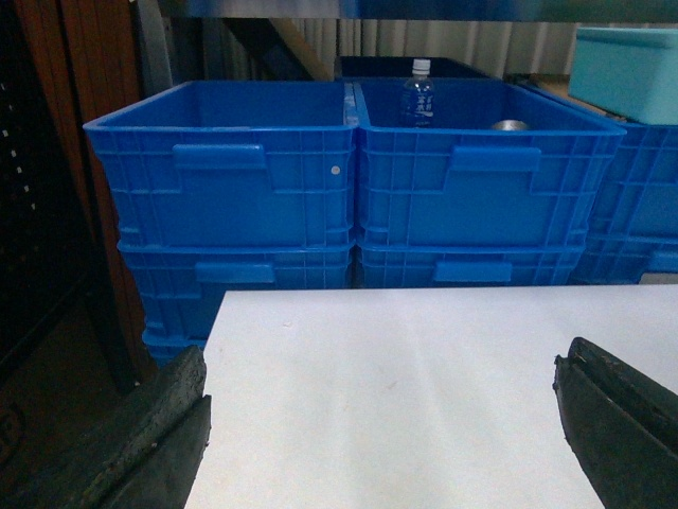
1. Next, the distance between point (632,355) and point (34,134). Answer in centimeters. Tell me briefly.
Roughly 99.4 centimetres.
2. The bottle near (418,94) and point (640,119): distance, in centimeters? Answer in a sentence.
They're about 36.7 centimetres apart.
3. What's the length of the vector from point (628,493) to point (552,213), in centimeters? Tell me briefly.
Looks like 53.3 centimetres.
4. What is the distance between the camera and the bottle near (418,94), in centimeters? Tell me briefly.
Close to 78.2 centimetres.
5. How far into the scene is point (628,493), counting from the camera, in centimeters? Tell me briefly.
Around 7.8 centimetres.
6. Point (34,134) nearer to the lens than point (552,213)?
nope
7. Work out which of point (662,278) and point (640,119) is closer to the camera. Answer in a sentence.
Point (640,119) is the nearer one.
